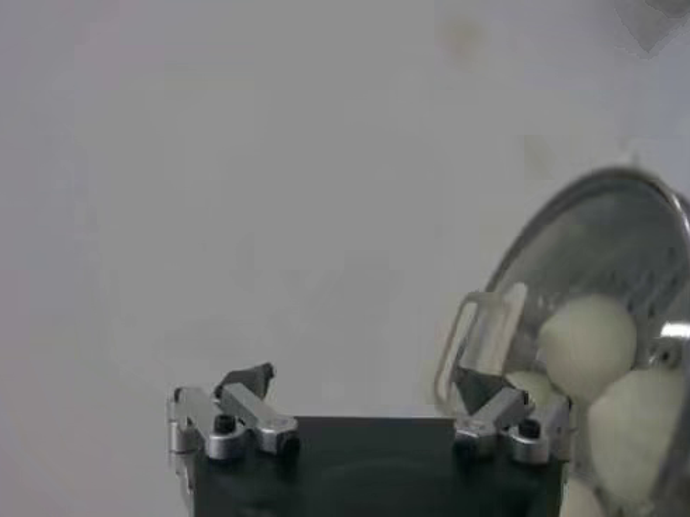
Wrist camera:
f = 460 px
**Question:** whats closer to the camera point 447,269 or the baozi seen at 588,342
**Answer:** the baozi seen at 588,342

**Question:** whats closer to the camera point 444,101 or point 675,269
**Answer:** point 675,269

**Question:** What's the distance from my viewpoint to point 475,108?
**Answer:** 704 mm

**Question:** How far is point 472,45 from me, looking through this camera?
**Answer:** 729 mm

